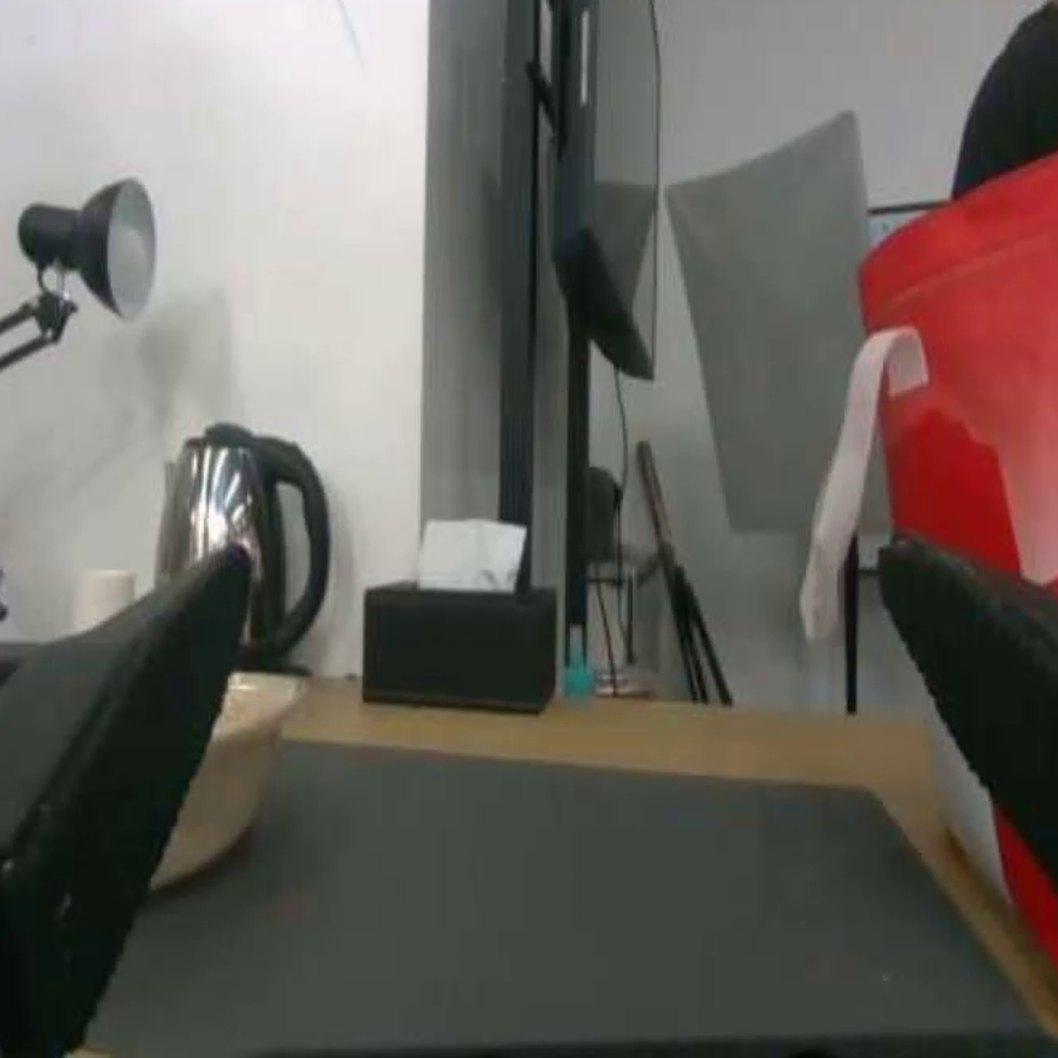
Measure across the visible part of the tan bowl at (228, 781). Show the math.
Real size ≈ 13.2 cm
Endpoints: (191, 874), (271, 676)
Size in pixels = √((271 - 191)² + (874 - 676)²) = 214 px
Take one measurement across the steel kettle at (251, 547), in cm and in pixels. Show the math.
Real size ≈ 19.6 cm
Endpoints: (158, 537), (330, 557)
Size in pixels = √((330 - 158)² + (557 - 537)²) = 173 px
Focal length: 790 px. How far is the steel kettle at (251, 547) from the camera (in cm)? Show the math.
Distance = focal length · real size / size in pixels = 790 · 19.6 / 173 = 89.5 cm
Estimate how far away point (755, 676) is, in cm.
303.0
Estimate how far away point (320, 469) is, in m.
1.00
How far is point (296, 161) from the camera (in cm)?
100.7
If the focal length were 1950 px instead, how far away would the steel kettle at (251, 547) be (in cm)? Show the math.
Distance = focal length · real size / size in pixels = 1950 · 19.6 / 173 = 220.9 cm
